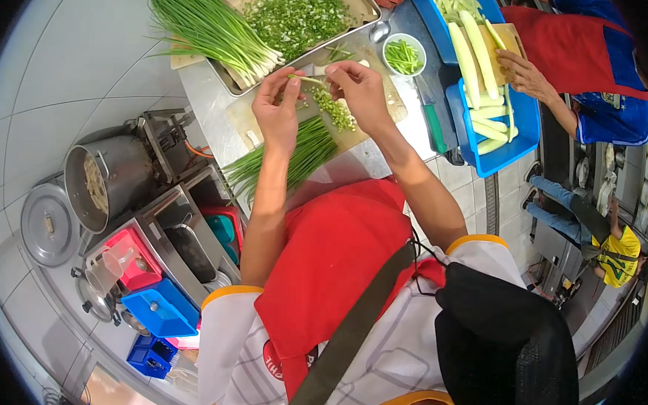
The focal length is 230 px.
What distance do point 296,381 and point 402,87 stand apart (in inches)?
21.60

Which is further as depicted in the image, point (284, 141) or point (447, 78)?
point (447, 78)

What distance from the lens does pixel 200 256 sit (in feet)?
2.96

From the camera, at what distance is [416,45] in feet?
1.22

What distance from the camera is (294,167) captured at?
1.558 feet

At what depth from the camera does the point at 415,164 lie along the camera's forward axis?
1.066ft

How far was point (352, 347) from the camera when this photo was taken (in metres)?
0.18

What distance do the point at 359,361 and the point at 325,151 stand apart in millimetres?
399

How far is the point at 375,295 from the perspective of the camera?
0.24 meters

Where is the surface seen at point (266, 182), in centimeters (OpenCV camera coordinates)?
(-8.6, -3.0, 33.4)

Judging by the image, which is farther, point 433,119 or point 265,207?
point 433,119

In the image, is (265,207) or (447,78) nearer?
(265,207)

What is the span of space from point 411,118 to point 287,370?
1.709 feet

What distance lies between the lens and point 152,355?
2.040 ft

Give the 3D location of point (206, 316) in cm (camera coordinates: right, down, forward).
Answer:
(-17.5, 17.4, 27.8)

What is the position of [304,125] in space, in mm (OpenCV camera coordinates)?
(-40, -157, 446)

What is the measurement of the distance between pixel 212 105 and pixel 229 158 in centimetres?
13.4

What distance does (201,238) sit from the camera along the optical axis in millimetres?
879

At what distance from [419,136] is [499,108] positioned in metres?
0.29

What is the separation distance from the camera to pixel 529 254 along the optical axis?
74.66 inches

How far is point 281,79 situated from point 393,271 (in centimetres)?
32.0
